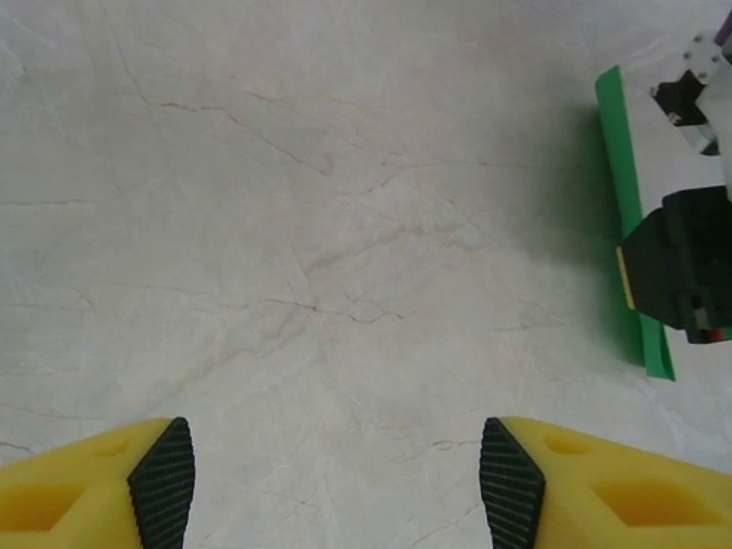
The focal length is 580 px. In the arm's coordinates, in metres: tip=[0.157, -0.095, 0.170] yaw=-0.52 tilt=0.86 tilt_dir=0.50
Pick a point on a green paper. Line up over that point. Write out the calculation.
Green paper: at (610, 92)
Where the gripper would land: (120, 403)
Error right in the image ~ 0.291 m
Error up in the image ~ 0.192 m
Image right, in the arm's axes = (cos(yaw), sin(yaw)) = (cos(-0.52), sin(-0.52)) = (0.868, -0.497)
Image up, in the arm's axes = (-sin(yaw), cos(yaw)) = (0.497, 0.868)
Move = error right * image right + error up * image up = 0.291 * (0.868, -0.497) + 0.192 * (0.497, 0.868) = (0.348, 0.022) m
Target = tip + move = (0.157, -0.095) + (0.348, 0.022) = (0.505, -0.073) m
Distance to move = sqrt(0.348**2 + 0.022**2) = 0.349 m
Lined up to begin with (within 0.02 m)? 0.349 >= 0.02, so no
